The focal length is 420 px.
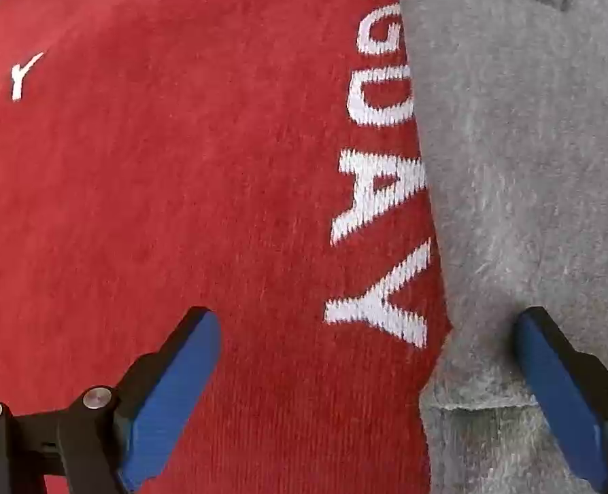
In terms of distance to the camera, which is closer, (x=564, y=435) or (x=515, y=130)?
(x=564, y=435)

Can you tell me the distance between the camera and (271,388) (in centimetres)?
13.7

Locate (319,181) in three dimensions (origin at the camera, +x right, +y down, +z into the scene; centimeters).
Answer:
(0.5, -2.3, 14.6)

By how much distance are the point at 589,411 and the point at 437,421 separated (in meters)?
0.05

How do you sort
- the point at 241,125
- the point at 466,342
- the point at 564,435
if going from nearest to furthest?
1. the point at 564,435
2. the point at 466,342
3. the point at 241,125

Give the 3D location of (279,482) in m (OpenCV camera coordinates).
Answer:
(-0.011, 0.083, 0.130)

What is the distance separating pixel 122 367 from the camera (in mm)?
154

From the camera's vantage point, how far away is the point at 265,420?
136 millimetres

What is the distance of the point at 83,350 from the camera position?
0.16 metres

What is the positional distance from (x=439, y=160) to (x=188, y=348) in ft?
0.30

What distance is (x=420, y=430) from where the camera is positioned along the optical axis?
0.395 ft

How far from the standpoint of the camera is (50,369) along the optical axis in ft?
0.53

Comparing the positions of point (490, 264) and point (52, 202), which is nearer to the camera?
point (490, 264)

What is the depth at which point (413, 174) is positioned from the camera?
13.6 centimetres

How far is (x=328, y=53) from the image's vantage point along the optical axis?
6.06 inches

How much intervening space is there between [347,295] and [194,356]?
54 mm

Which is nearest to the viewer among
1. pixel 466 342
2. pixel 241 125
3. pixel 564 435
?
pixel 564 435

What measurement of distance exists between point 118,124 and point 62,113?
0.04 metres

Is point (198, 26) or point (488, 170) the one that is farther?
point (198, 26)

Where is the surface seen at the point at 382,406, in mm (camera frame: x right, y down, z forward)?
(23, 52, 126)

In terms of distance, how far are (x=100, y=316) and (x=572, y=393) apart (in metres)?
0.17

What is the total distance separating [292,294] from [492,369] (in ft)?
0.23

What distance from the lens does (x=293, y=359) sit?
0.14 metres
